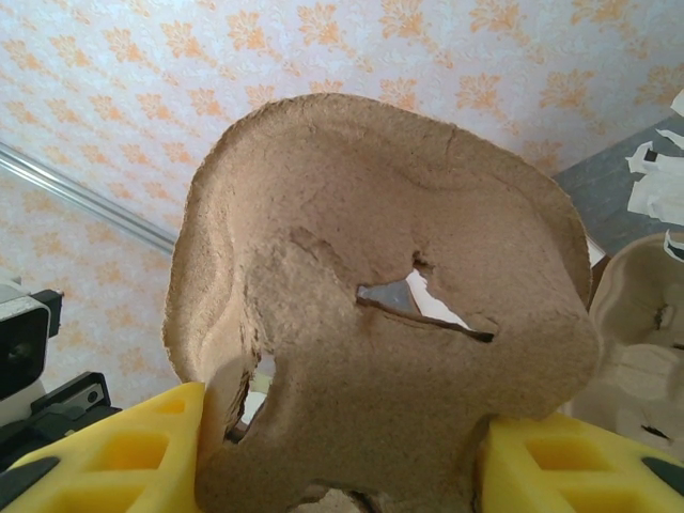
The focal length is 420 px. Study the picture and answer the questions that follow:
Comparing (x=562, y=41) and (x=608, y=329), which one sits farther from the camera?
(x=562, y=41)

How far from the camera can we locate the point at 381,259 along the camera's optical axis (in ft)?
0.231

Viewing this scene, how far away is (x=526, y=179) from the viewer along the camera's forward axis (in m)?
0.081

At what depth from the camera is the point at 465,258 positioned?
0.239 feet

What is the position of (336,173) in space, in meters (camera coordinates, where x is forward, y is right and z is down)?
(0.075, -0.002, -0.014)

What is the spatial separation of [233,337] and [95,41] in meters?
0.654

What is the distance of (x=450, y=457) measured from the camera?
63 mm

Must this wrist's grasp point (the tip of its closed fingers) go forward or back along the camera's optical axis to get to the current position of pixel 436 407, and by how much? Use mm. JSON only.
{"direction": "back", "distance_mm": 25}

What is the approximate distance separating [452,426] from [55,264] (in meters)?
0.945

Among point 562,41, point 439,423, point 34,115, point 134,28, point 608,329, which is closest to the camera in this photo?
point 439,423

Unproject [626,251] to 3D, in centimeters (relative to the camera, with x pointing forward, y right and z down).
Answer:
(33.2, 22.5, -0.1)

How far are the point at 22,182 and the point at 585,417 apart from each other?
3.296ft

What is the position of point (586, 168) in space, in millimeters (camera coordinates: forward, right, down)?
(512, 296, -105)

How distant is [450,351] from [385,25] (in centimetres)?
47.1

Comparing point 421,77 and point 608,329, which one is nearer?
point 608,329

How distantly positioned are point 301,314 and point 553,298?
0.135 feet

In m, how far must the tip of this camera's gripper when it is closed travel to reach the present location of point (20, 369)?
0.167

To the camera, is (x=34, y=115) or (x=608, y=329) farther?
(x=34, y=115)

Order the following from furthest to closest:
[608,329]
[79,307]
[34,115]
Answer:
[79,307] → [34,115] → [608,329]

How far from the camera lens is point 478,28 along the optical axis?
434 millimetres

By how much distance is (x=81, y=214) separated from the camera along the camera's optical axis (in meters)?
0.868

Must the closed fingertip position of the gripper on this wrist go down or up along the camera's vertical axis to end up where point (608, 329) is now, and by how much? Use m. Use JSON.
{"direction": "down", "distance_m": 0.024}

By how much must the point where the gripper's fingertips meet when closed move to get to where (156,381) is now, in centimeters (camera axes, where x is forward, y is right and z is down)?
(75.4, -38.8, 22.6)

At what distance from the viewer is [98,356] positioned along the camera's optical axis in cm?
80.2

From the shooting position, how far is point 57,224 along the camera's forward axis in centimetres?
83.3

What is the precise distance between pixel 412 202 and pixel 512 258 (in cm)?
2.0

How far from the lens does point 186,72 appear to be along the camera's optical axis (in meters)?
0.567
